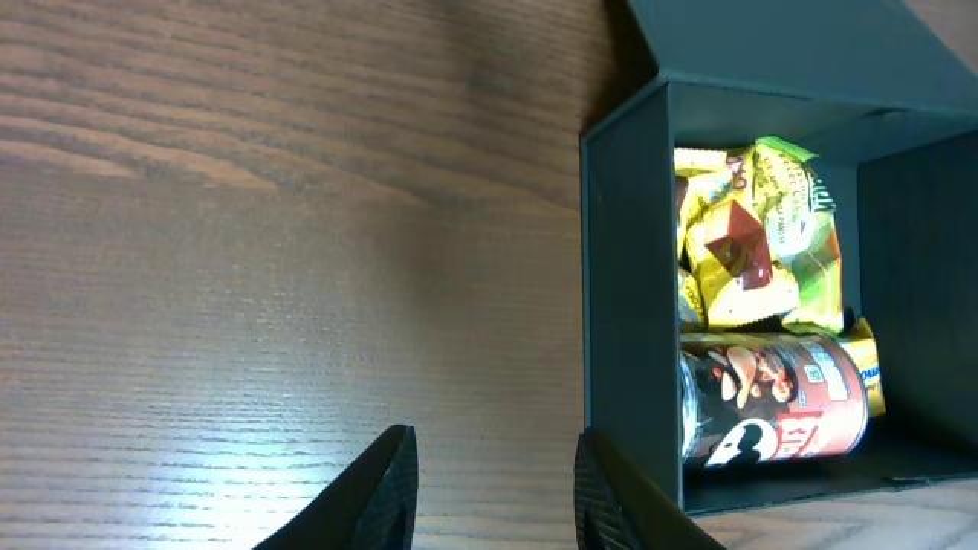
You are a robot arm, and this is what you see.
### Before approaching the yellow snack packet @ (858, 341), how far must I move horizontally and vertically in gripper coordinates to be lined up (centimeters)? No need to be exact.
21 to the right and 9 down

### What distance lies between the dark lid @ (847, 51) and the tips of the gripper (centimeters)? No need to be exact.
28

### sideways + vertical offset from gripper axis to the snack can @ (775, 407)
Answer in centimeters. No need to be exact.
13 to the right and 8 down

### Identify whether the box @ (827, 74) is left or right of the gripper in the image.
right

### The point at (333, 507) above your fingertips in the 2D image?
nope

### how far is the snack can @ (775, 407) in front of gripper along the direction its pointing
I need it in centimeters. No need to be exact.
10

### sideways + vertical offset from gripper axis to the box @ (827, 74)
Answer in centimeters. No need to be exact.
16 to the right and 6 up

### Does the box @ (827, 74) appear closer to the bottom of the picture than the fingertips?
nope

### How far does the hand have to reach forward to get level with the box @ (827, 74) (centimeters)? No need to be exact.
18

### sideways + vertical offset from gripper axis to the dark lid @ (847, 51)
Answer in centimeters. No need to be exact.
18 to the right and 6 up

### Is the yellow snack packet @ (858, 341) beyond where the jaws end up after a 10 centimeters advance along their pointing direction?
yep

